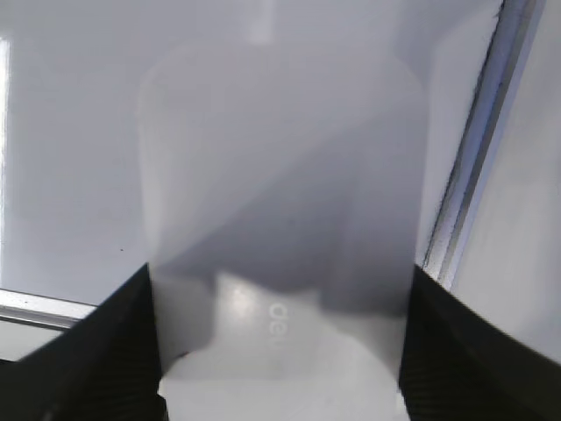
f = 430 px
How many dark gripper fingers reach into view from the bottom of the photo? Two fingers
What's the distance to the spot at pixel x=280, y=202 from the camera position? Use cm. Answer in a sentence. From the viewpoint of this photo, the spot at pixel x=280, y=202 is 9.2 cm away.
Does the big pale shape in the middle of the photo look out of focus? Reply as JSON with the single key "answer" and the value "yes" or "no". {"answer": "yes"}
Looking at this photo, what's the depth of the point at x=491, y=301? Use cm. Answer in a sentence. The camera sees the point at x=491, y=301 at a depth of 25.9 cm.
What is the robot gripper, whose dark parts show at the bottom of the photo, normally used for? It is used to grasp and hold objects.
